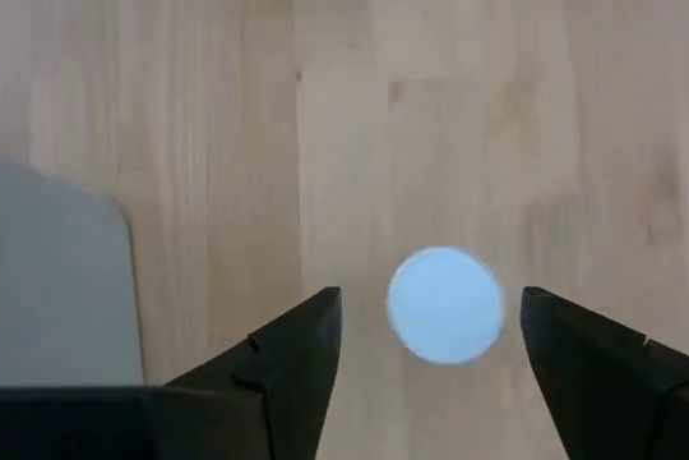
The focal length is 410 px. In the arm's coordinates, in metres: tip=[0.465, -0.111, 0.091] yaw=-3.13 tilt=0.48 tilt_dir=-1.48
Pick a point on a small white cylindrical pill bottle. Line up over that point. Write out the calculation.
Small white cylindrical pill bottle: pixel (445, 304)
Going straight down, the gripper lands at: (426, 299)
Offset right in the picture ~ 0.006 m
Offset up in the picture ~ -0.002 m
Picture right, in the arm's axes = (cos(yaw), sin(yaw)) = (cos(-3.13), sin(-3.13)) = (-1.000, -0.012)
Picture up, in the arm's axes = (-sin(yaw), cos(yaw)) = (0.012, -1.000)
Move = offset right * picture right + offset up * picture up = 0.006 * (-1.000, -0.012) + (-0.002) * (0.012, -1.000) = (-0.006, 0.002) m
Target = tip + move = (0.465, -0.111) + (-0.006, 0.002) = (0.459, -0.109) m
Distance to move = sqrt((-0.006)**2 + 0.002**2) = 0.006 m
Already lined up (within 0.02 m)? 0.006 < 0.02, so yes
